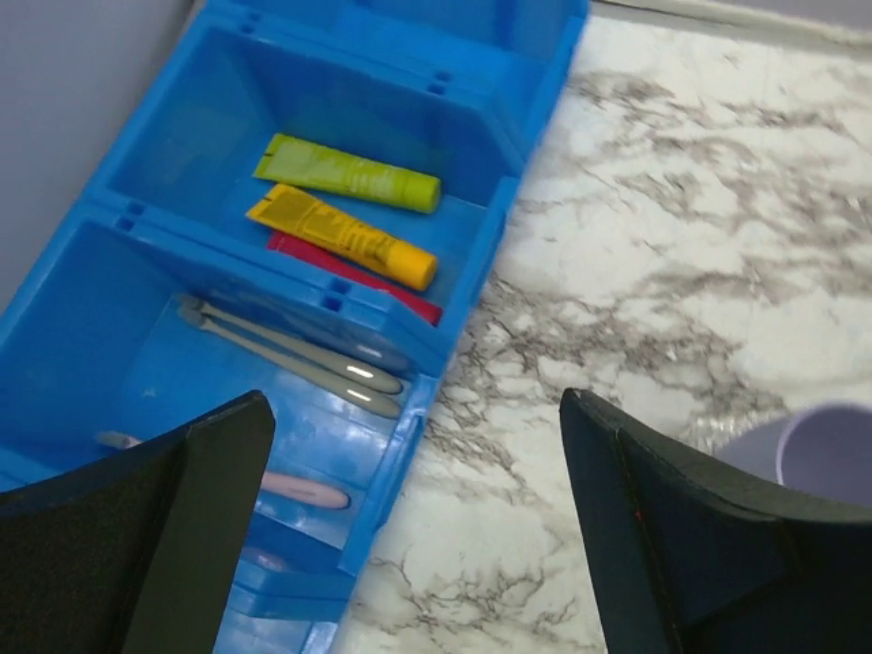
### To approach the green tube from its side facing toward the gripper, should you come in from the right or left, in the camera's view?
right

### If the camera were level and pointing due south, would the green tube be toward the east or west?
east

